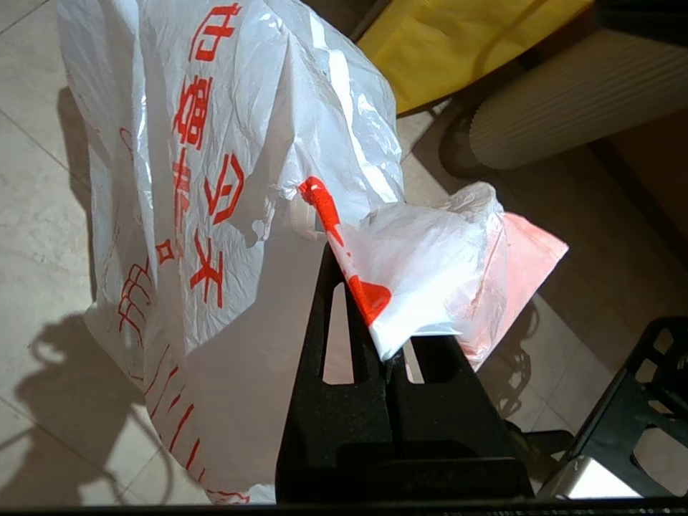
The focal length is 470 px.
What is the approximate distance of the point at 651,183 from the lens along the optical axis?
1133mm

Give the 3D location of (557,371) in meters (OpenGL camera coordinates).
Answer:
(0.478, -0.257, -1.070)

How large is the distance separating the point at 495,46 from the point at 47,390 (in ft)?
2.81

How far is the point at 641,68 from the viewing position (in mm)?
616

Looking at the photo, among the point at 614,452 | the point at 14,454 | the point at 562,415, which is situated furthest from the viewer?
the point at 562,415

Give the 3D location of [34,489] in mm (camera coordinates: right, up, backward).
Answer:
(-454, -338, -646)

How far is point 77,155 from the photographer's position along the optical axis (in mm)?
718

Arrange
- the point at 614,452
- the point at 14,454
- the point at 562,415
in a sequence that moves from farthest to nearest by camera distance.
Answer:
the point at 562,415 > the point at 14,454 > the point at 614,452

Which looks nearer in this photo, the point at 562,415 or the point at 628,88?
the point at 628,88

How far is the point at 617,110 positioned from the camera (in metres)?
0.68

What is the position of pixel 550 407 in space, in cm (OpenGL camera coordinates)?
(45.7, -33.4, -105.5)

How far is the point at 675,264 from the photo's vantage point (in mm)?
1252

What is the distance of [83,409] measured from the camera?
68.3 cm

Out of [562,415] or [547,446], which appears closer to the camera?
[547,446]

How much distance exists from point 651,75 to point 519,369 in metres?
0.63

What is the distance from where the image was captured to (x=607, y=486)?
0.47 m

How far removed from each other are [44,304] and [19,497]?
27.7cm

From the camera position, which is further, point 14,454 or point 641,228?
point 641,228

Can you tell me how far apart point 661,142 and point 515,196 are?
318 millimetres

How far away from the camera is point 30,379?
0.66 m

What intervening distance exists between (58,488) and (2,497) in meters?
0.07

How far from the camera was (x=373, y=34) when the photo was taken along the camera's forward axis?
76.7 centimetres

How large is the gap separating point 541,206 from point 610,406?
2.225 feet
